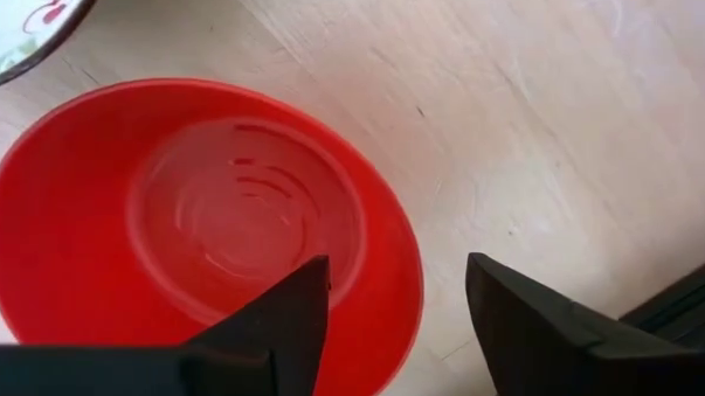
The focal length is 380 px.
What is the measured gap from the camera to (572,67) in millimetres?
128

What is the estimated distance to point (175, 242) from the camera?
14.7cm

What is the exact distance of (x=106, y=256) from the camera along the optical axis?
134 millimetres

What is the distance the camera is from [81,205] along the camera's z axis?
4.95 inches

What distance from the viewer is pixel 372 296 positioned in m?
0.14

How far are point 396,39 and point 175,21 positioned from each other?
74 mm

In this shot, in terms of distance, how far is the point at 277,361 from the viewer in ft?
0.20

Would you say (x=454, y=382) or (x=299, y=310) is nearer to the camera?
(x=299, y=310)

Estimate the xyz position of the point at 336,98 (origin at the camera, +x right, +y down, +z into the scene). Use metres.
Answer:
(-0.006, -0.035, 0.133)

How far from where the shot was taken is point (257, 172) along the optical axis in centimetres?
13.9

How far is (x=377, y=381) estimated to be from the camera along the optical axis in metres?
0.13

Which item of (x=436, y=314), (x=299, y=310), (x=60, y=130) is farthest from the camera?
(x=436, y=314)

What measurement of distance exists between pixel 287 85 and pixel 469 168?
0.238ft

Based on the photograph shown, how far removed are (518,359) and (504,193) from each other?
80 millimetres

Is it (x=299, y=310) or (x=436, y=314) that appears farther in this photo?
(x=436, y=314)

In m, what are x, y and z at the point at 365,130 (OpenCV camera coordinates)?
(0.005, -0.024, 0.137)

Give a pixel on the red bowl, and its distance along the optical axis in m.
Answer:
(205, 226), 0.147 m

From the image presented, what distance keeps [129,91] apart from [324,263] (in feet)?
0.25
